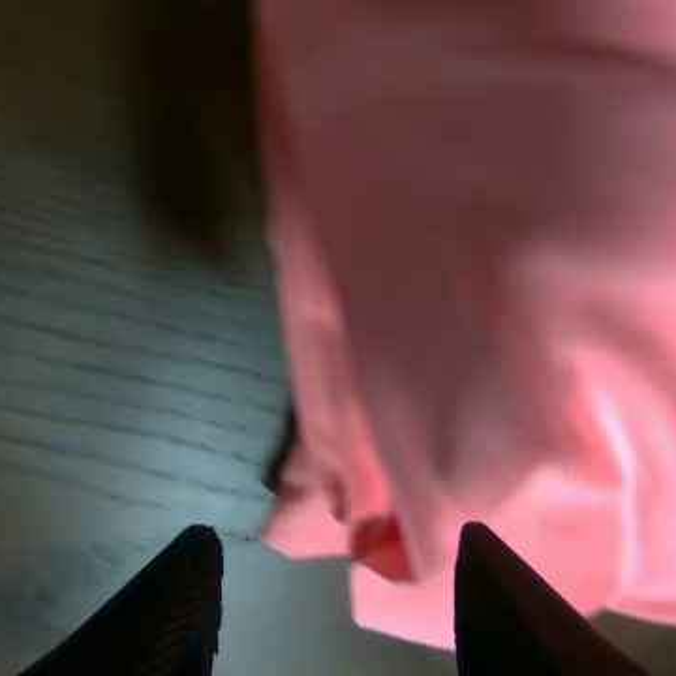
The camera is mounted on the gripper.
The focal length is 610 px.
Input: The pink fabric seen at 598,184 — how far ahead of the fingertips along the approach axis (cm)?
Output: ~6.3 cm.
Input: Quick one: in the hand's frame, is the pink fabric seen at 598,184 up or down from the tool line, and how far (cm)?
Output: 4.4 cm up.
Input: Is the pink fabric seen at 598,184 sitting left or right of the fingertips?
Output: Right.
